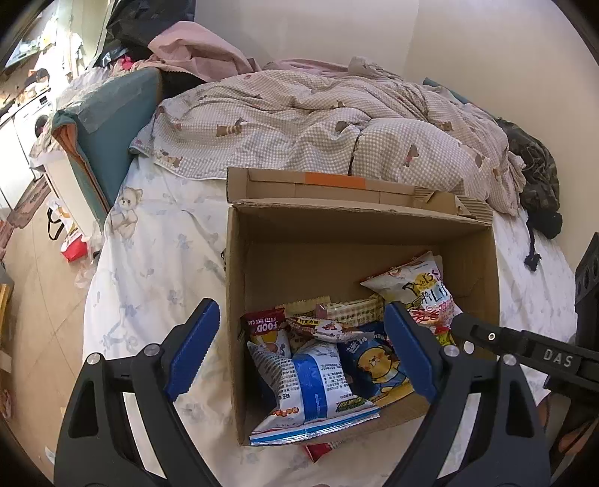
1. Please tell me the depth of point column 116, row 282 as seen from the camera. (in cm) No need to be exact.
25 cm
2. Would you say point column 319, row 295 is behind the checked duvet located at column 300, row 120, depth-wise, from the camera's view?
no
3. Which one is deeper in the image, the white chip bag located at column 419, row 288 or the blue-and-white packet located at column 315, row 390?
the white chip bag
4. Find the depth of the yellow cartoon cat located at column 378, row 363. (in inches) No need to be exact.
8 in
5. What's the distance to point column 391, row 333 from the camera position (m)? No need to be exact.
0.10 m
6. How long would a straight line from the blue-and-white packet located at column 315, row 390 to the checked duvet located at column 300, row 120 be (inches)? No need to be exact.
21 in
